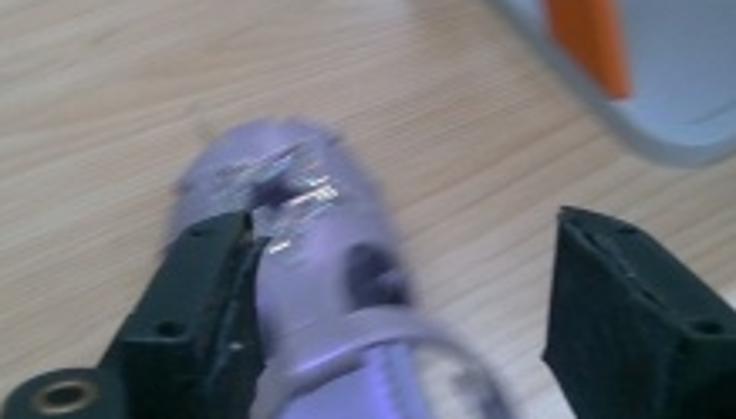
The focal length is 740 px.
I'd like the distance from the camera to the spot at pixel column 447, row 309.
roughly 22.8cm
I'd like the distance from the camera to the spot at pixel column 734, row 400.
roughly 7.5cm
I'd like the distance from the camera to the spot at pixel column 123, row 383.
roughly 7.0cm
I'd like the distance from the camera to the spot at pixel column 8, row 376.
roughly 21.6cm
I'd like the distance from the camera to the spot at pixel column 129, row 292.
roughly 23.1cm
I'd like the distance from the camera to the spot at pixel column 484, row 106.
roughly 27.2cm
